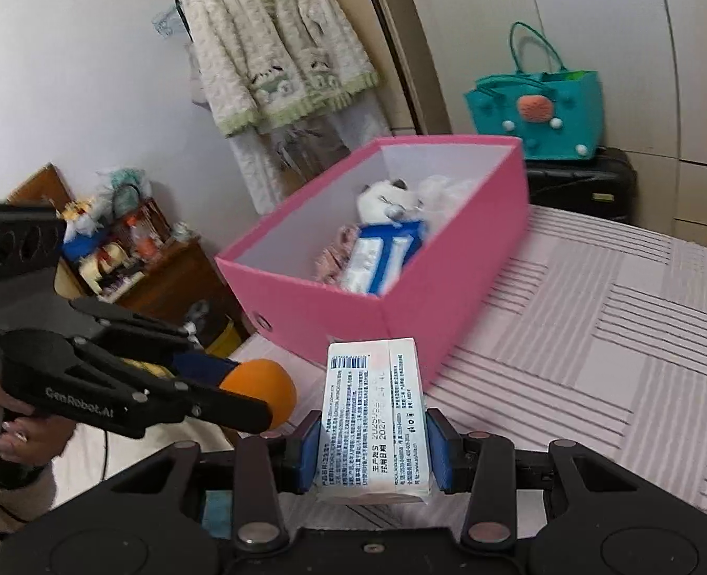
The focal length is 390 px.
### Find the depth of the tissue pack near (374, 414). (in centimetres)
Estimated at 13.1 centimetres.

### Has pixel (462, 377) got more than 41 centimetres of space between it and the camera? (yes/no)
No.

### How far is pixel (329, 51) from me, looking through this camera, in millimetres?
1142 millimetres, roughly.

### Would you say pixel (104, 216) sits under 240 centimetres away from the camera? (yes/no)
Yes.

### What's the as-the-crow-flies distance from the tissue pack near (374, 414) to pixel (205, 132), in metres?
Roughly 1.752 metres.

